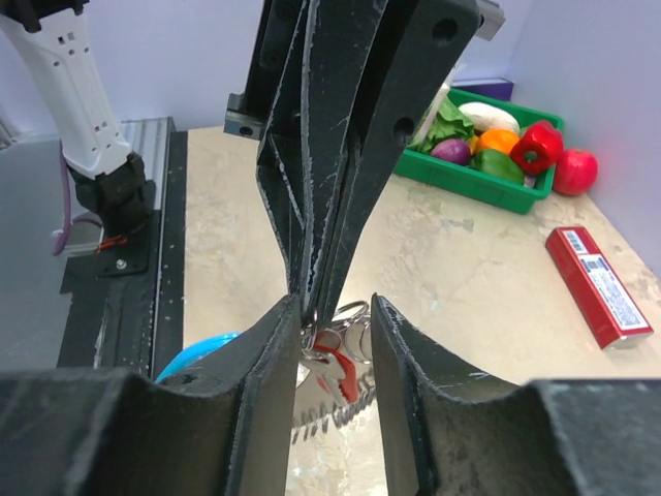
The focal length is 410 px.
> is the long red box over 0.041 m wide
Yes.
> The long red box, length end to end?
Approximately 0.189 m.
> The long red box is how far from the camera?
Approximately 0.514 m.
